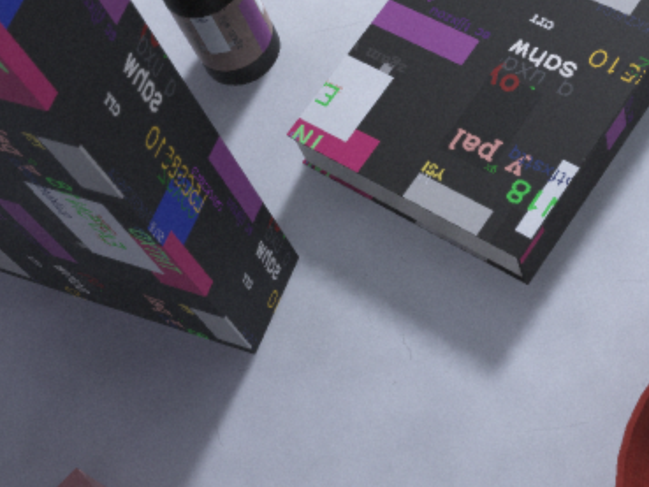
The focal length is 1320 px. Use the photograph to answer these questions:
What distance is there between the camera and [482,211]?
24.34 inches

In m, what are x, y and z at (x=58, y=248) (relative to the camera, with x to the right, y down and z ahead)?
(-0.122, 0.002, 0.615)

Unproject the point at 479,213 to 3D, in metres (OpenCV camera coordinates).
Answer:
(0.073, -0.014, 0.618)

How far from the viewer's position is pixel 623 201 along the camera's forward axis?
2.083 ft

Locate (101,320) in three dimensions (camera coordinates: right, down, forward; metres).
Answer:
(-0.114, 0.040, 0.682)

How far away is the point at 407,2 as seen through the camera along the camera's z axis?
682 millimetres

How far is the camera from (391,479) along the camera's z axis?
0.60 meters

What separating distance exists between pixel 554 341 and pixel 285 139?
0.18m

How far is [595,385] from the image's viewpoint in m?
0.60

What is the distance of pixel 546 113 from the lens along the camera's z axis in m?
0.63

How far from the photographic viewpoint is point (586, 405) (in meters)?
0.60

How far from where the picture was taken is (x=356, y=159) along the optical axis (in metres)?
0.65

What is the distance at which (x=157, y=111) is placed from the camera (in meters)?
0.51
